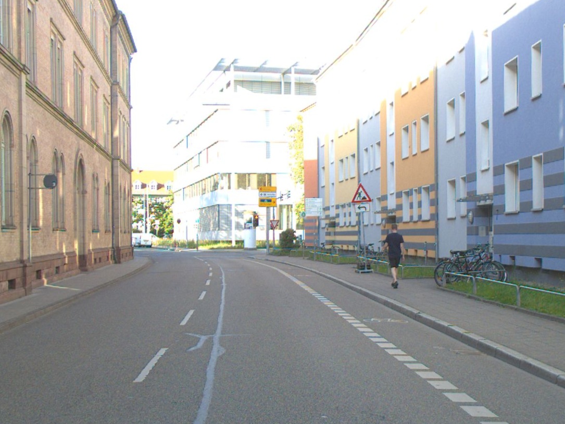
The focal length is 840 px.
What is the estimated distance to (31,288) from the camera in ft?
77.0

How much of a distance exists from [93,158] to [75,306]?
831 inches

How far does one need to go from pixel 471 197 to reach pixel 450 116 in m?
6.37

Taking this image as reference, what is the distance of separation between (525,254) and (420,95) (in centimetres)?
1430

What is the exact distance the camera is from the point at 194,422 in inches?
283

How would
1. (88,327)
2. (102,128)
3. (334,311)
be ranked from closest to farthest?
(88,327) → (334,311) → (102,128)

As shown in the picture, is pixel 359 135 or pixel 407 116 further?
pixel 359 135

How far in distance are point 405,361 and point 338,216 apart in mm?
44280

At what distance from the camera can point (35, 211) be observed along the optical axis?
27.2 metres

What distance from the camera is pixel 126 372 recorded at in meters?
10.2

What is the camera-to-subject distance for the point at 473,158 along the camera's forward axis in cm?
2773

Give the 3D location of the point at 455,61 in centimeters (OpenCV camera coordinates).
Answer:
(622, -514, 3012)

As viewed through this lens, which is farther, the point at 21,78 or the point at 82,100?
the point at 82,100

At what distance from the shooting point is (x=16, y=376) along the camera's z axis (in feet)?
33.6

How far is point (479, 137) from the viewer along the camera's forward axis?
2720cm

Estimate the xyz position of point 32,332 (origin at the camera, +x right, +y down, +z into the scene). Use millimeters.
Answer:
(-4532, 2079, 15359)

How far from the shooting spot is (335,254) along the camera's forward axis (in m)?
47.0

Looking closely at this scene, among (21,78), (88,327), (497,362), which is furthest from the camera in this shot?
(21,78)

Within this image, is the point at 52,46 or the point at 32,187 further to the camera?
the point at 52,46

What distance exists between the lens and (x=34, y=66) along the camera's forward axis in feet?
89.6

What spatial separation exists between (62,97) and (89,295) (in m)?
11.1

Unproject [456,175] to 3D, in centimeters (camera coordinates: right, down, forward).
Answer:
(624, -124, 2993)

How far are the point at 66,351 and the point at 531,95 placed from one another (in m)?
14.5
